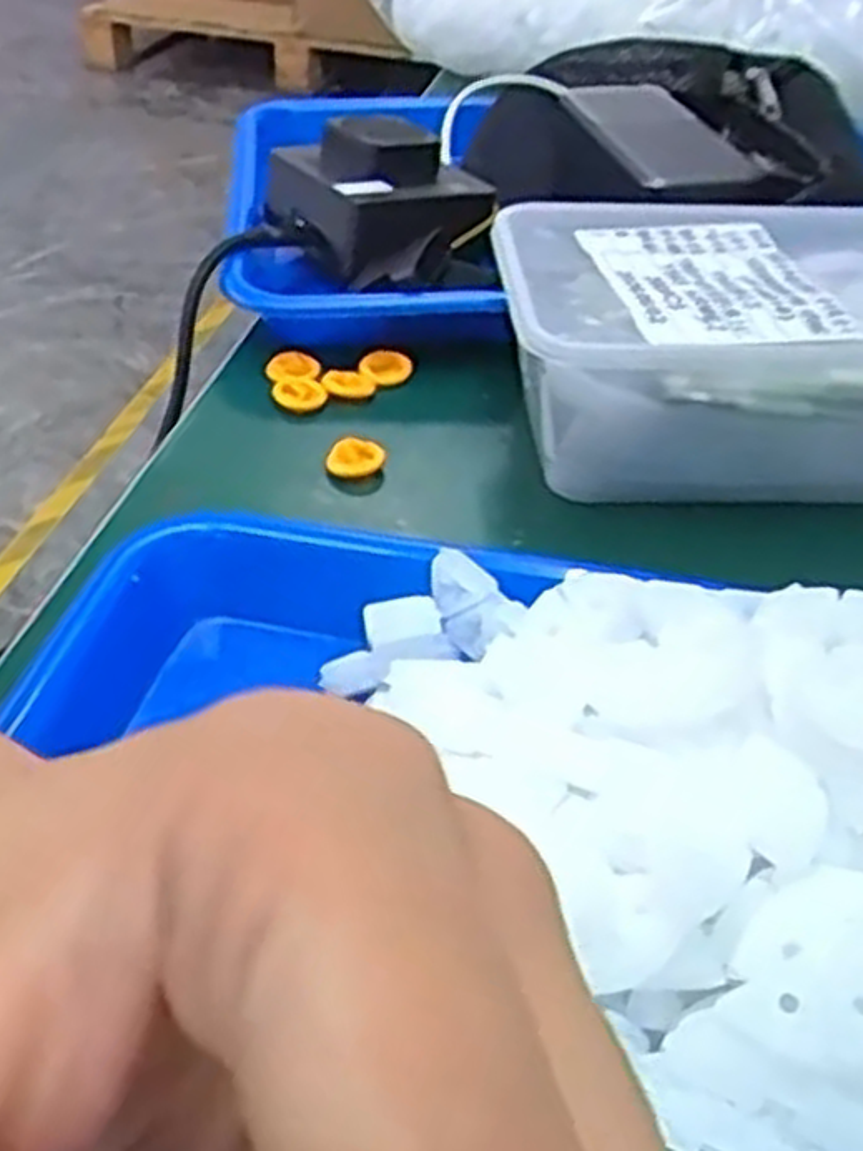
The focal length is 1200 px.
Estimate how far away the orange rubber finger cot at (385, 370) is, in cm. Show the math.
Edges: (357, 368), (414, 368)
Real size ~ 2.2 cm
Size in pixels = 414 - 357 = 57 px
Distance = focal length * real size / size in pixels = 1200 * 2.2 / 57 = 46.3 cm
